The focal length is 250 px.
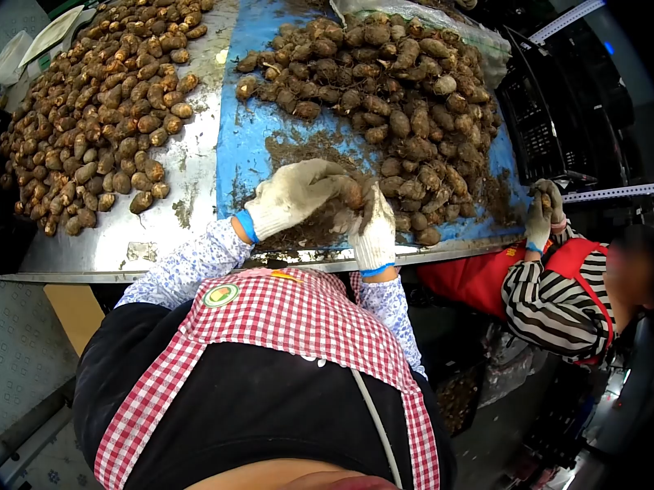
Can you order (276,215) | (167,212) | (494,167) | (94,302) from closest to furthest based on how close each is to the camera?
(276,215) → (167,212) → (94,302) → (494,167)

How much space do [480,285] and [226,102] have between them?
0.865m

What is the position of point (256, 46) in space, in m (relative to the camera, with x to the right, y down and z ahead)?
(-0.167, -0.512, 0.480)

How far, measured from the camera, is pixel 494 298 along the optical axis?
2.005 ft

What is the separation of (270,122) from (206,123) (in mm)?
144

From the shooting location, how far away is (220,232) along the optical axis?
11.92 inches

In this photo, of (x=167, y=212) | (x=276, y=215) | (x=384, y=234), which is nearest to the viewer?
(x=276, y=215)

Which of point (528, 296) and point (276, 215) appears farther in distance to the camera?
point (528, 296)

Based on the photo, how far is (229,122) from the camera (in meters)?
0.470

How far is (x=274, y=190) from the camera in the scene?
310 mm

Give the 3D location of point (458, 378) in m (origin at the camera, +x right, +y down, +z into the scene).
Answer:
(0.806, 0.791, 1.202)

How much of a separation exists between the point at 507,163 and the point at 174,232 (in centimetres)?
101.9

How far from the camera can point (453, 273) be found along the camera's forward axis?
2.662ft

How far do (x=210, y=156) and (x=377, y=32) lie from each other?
0.424 meters

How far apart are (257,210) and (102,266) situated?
0.422m

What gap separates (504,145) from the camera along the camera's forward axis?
0.684 metres

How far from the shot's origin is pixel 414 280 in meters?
1.136

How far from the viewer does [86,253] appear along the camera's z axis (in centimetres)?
37.7

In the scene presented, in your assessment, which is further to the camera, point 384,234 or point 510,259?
point 510,259

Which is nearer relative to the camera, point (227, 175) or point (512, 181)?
point (227, 175)

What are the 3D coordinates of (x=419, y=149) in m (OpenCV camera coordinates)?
(0.184, -0.185, 0.446)

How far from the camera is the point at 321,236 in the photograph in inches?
19.69

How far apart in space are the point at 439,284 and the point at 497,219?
0.351m
